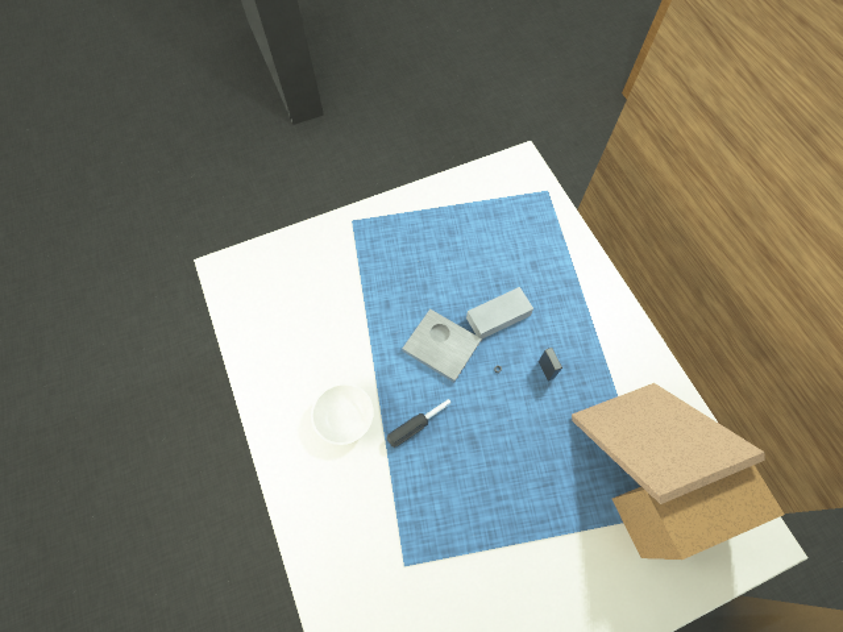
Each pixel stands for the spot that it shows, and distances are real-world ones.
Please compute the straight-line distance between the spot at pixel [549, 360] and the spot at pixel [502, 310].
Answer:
104mm
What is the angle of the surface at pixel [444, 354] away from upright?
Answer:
90 deg
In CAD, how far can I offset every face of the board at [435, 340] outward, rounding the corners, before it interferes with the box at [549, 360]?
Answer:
87mm
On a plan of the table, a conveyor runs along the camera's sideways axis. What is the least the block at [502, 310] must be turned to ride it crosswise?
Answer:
64 deg
